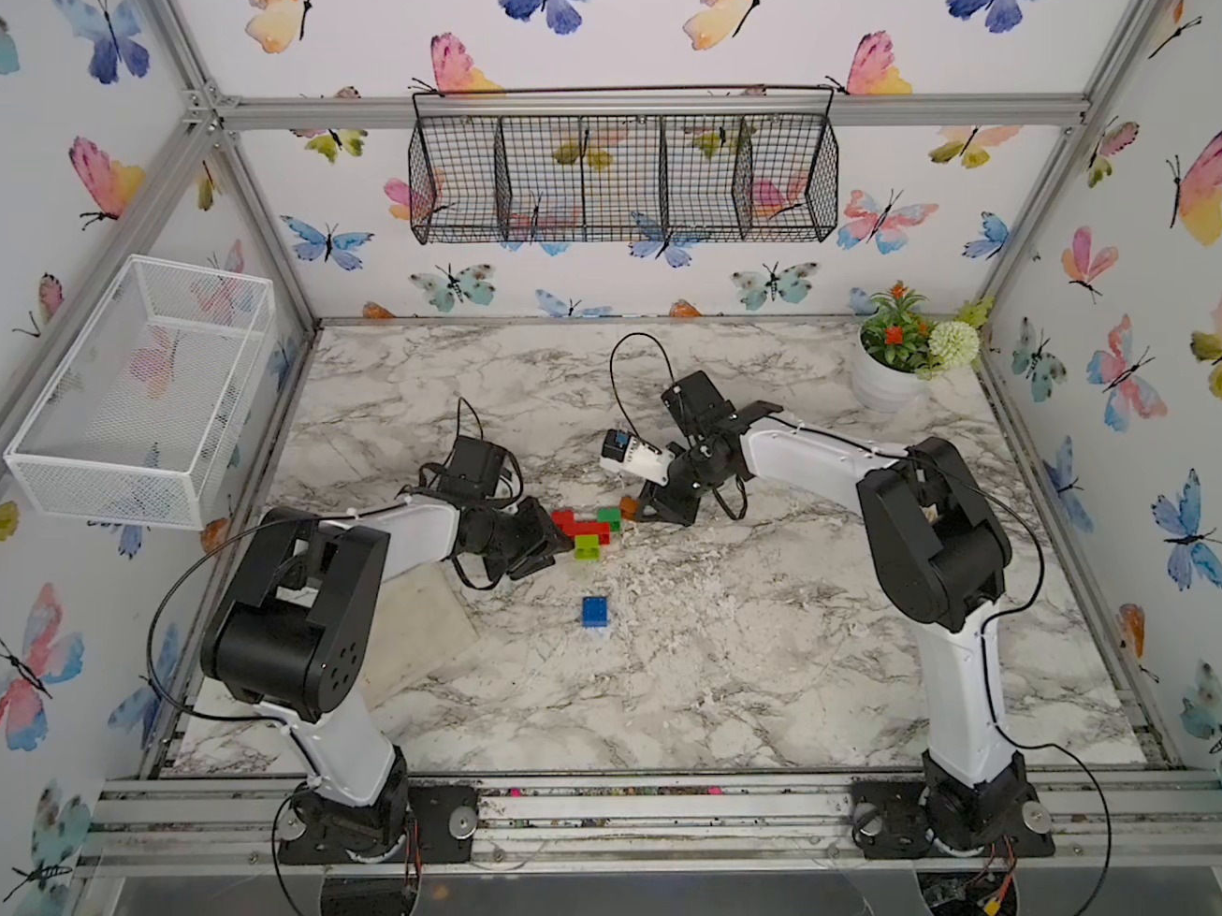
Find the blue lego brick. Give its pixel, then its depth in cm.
(596, 609), 89.5 cm
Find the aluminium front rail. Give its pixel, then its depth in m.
(128, 826), 0.764 m
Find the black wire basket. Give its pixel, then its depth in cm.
(531, 162), 99.2 cm
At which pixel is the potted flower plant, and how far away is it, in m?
(897, 353), 1.007 m
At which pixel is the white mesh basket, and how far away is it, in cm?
(155, 393), 88.5 cm
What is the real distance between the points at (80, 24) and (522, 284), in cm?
66.3
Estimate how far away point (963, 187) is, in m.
1.061
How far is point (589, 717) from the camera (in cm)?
82.7
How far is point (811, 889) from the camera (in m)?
0.720
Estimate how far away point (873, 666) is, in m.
0.865
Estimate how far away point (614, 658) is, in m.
0.867
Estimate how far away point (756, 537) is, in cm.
97.4
